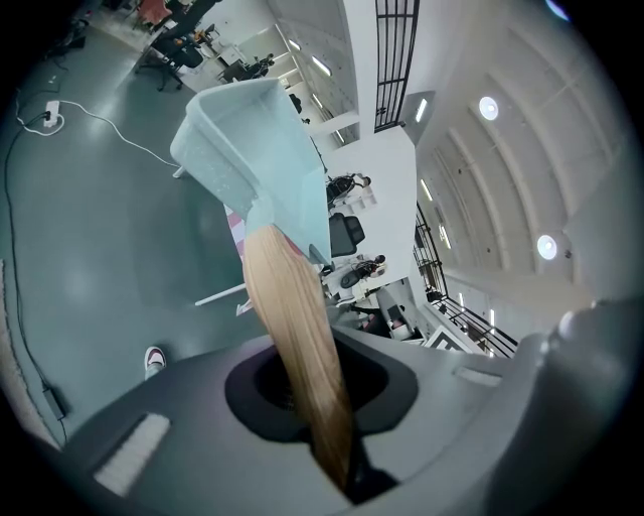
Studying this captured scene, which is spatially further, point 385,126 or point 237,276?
point 385,126

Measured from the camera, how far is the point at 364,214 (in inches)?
149.22

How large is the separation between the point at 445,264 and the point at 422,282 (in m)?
3.132

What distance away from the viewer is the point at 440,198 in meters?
6.035

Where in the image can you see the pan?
(253, 152)

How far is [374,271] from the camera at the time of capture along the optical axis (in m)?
3.003

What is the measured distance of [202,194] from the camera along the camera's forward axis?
45.38 inches

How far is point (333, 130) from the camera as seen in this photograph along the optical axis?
10.238ft

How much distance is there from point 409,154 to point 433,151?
378.2 centimetres

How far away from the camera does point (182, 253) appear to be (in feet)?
2.876

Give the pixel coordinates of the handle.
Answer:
(297, 334)

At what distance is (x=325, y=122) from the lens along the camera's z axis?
9.975 ft

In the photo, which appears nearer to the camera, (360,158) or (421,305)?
(360,158)

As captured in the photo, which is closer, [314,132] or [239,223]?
[239,223]

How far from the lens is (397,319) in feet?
0.776

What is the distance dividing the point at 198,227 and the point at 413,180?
4681mm

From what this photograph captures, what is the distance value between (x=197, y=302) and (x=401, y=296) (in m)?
6.358

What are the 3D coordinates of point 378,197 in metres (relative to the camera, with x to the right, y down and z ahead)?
(1.630, -1.544, 3.675)

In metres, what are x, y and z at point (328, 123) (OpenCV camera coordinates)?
(0.293, -3.272, 3.047)
